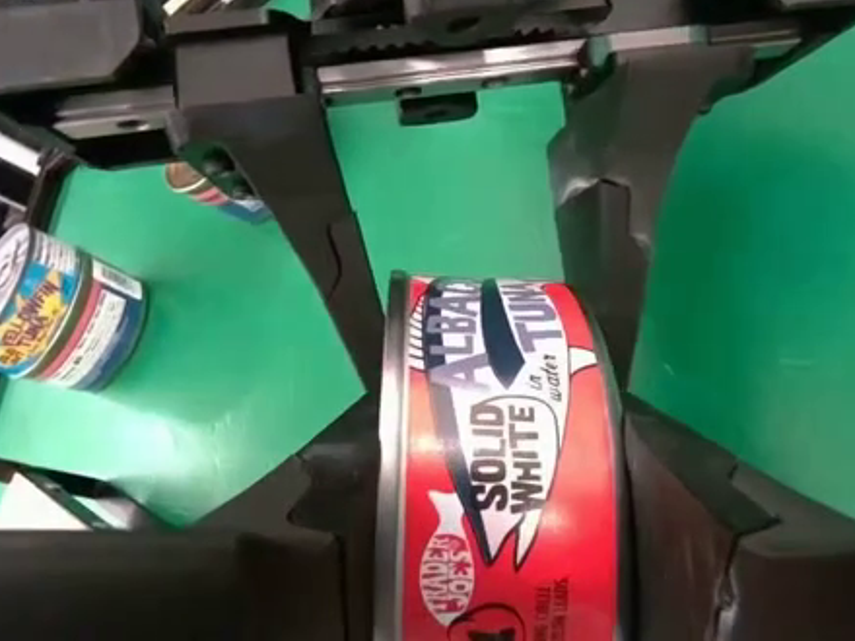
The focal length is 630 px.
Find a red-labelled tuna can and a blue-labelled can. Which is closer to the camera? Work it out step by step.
Red-labelled tuna can: at (494, 449), depth ~ 8.2 cm
Blue-labelled can: at (45, 311), depth ~ 34.4 cm
Compare the depths: 8.2 < 34.4
Answer: red-labelled tuna can
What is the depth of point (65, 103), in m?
0.117
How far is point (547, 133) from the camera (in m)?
0.247
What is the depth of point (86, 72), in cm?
11.1
